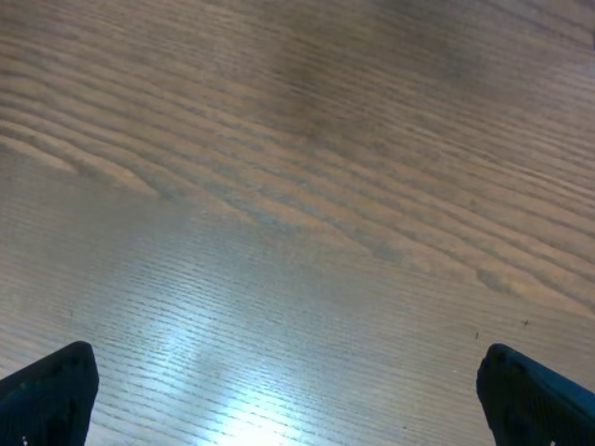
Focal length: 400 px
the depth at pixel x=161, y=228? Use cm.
approximately 29.1 centimeters
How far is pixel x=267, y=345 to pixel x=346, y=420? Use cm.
approximately 8.5 centimeters
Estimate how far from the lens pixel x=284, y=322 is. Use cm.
approximately 29.9 centimeters
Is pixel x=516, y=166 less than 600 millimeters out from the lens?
yep
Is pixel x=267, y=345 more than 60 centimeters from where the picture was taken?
nope
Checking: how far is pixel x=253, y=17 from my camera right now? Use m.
approximately 0.285 meters
